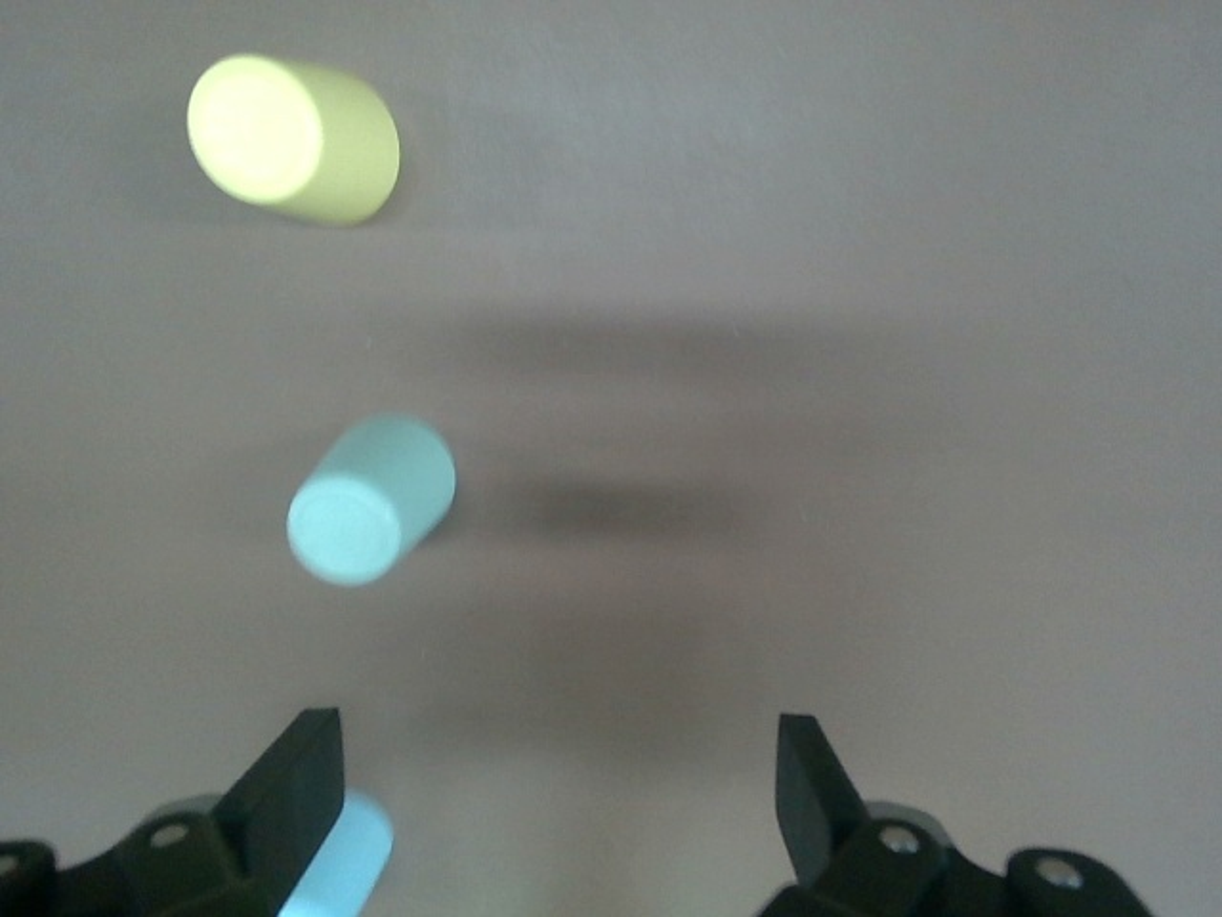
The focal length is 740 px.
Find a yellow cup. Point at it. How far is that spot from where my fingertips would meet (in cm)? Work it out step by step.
Where the fingertips would meet: at (567, 730), depth ≈ 16.4 cm
Yellow cup: at (294, 138), depth ≈ 30.3 cm
Forward = object depth − fingertip depth = 30.3 − 16.4 = 13.9 cm
Right of the fingertips ≈ -12.2 cm
Down from the fingertips ≈ -19.3 cm
Straight-line distance = √(forward² + right² + down²) = √(13.9² + (-12.2)² + (-19.3)²) = 26.7 cm
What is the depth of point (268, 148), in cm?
30.4
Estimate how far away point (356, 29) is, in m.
0.36
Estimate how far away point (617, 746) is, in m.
0.49
